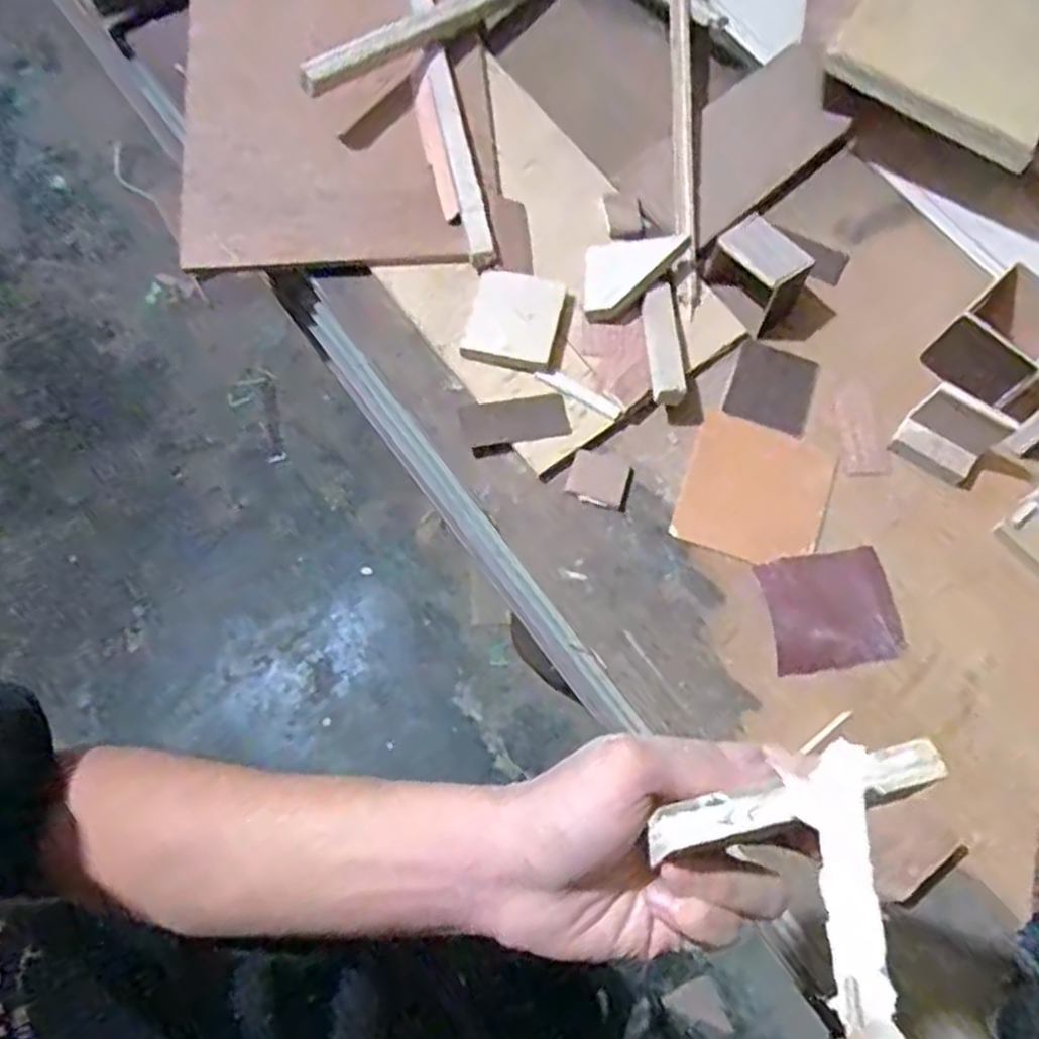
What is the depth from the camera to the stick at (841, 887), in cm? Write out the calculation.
Edge pixels: (652, 814), (903, 1038)
True span across the line of sight ≈ 10.6 cm
Span in pixels = √((903 − 652)² + (1038 − 814)²) = 336 px
Focal length ≈ 810 px
Distance = focal length × true span / span in pixels = 810 × 10.6 / 336 = 25.6 cm
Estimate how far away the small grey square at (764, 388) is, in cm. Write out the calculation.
Edge pixels: (731, 376), (811, 401)
True span across the line of sight ≈ 6.7 cm
Span in pixels = √((811 − 731)² + (401 − 376)²) = 84 px
Distance = focal length × true span / span in pixels = 810 × 6.7 / 84 = 64.6 cm
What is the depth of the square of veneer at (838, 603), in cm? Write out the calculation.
Edge pixels: (771, 623), (892, 595)
True span across the line of sight ≈ 9.1 cm
Span in pixels = √((892 − 771)² + (623 − 595)²) = 124 px
Distance = focal length × true span / span in pixels = 810 × 9.1 / 124 = 59.4 cm
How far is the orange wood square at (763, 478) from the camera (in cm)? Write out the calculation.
Edge pixels: (686, 469), (824, 516)
True span across the line of sight ≈ 11.1 cm
Span in pixels = √((824 − 686)² + (516 − 469)²) = 146 px
Distance = focal length × true span / span in pixels = 810 × 11.1 / 146 = 61.6 cm
